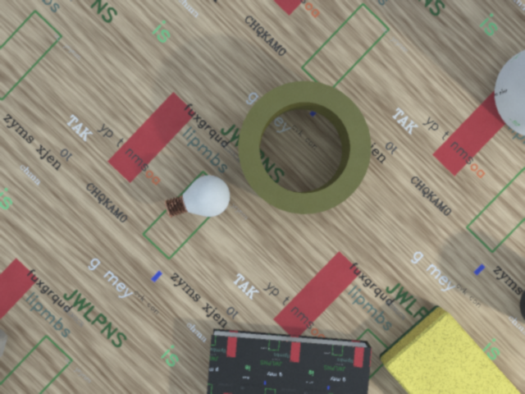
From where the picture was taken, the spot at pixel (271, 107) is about 45 centimeters away.
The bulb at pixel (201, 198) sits 47 centimeters from the camera.
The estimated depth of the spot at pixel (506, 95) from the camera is 47 centimeters.
